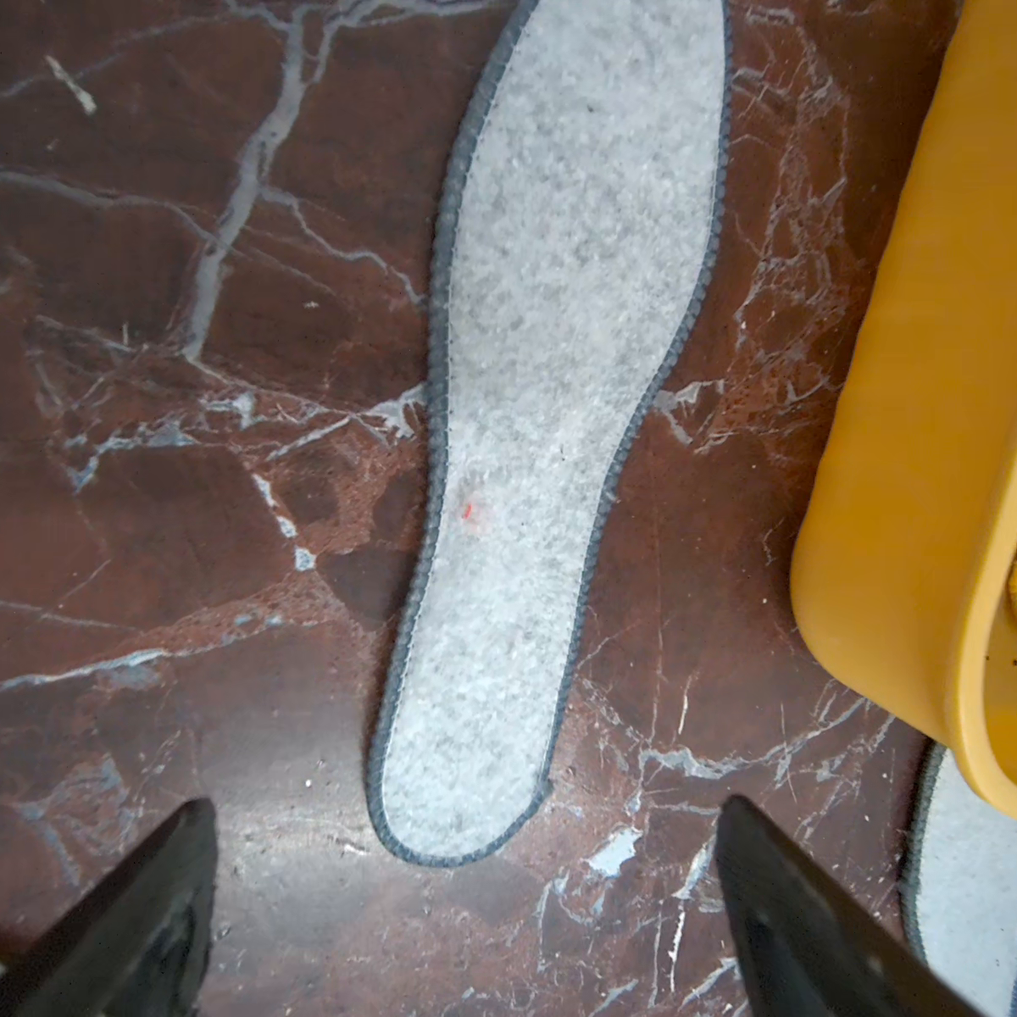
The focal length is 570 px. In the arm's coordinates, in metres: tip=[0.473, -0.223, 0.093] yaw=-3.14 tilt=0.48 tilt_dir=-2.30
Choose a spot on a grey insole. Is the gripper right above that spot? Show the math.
Grey insole: at (559, 397)
Spot straight below the gripper: (390, 667)
Offset right in the picture ≈ 0.050 m
Offset up in the picture ≈ 0.071 m
Picture right, in the arm's axes = (cos(yaw), sin(yaw)) = (cos(-3.14), sin(-3.14)) = (-1.000, -0.002)
Picture up, in the arm's axes = (-sin(yaw), cos(yaw)) = (0.002, -1.000)
Move = offset right × picture right + offset up × picture up = 0.050 × (-1.000, -0.002) + 0.071 × (0.002, -1.000) = (-0.050, -0.071) m
Goal = tip + move = (0.473, -0.223) + (-0.050, -0.071) = (0.423, -0.294) m
Distance to move = √((-0.050)² + (-0.071)²) = 0.087 m
Lined up (within 0.02 m)? 0.087 ≥ 0.02, so no
